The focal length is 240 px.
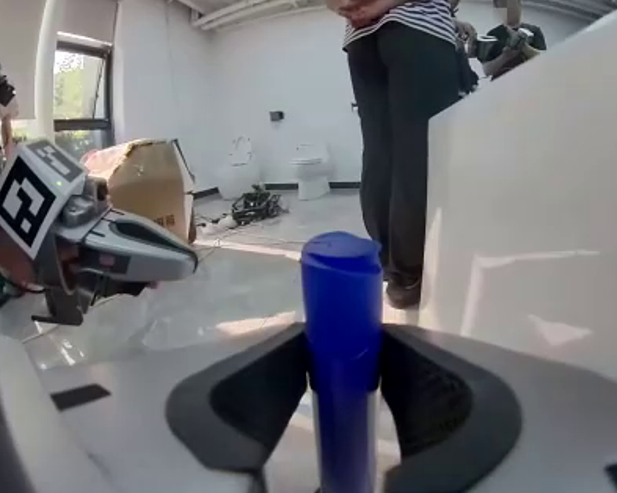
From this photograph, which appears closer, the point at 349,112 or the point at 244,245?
the point at 244,245

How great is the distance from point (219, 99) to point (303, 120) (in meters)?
1.39

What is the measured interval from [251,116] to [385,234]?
303.1cm

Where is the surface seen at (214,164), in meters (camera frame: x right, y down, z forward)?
(-1.457, -1.201, 3.417)

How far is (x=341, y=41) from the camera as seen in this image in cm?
227.1

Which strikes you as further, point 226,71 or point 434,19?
point 226,71

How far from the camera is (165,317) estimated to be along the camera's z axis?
0.83 meters

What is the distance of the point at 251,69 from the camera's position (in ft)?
9.06

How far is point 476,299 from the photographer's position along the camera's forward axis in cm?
19.2

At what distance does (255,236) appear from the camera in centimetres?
157.4

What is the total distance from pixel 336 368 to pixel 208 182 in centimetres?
374.6

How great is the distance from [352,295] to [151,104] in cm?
334.2

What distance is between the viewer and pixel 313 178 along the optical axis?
256.8 cm

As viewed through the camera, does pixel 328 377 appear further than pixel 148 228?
No

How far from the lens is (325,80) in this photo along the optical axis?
2544 mm

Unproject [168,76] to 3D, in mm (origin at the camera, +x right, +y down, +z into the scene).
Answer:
(-1851, -2032, 2381)

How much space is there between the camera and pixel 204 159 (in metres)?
3.24

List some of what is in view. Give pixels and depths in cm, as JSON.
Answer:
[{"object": "blue bottle", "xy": [343, 349], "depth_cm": 9.1}]
